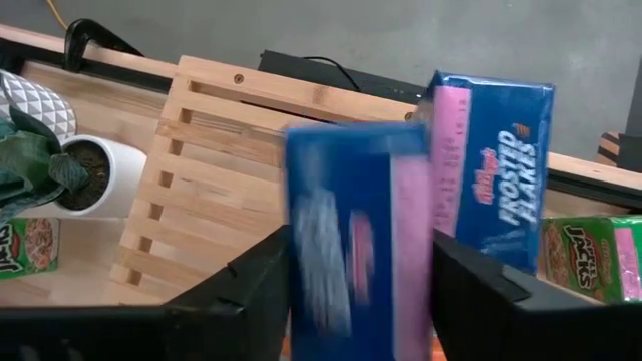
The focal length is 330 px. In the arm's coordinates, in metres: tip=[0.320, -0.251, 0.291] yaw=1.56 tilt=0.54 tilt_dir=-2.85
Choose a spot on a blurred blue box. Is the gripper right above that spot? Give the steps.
Blurred blue box: at (357, 241)
Going straight down, the gripper lands at: (358, 235)
Offset right in the image: about 0.002 m
Offset up in the image: about -0.001 m
Image right, in the arm's axes = (cos(yaw), sin(yaw)) = (cos(1.56), sin(1.56)) = (0.011, 1.000)
Image up, in the arm's axes = (-sin(yaw), cos(yaw)) = (-1.000, 0.011)
Move = offset right * image right + offset up * image up = 0.002 * (0.011, 1.000) + (-0.001) * (-1.000, 0.011) = (0.001, 0.002) m
Goal = tip + move = (0.320, -0.251) + (0.001, 0.002) = (0.321, -0.249) m
Length of the move = sqrt(0.001^2 + 0.002^2) = 0.002 m
Lined up (within 0.02 m)? 0.002 < 0.02, so yes
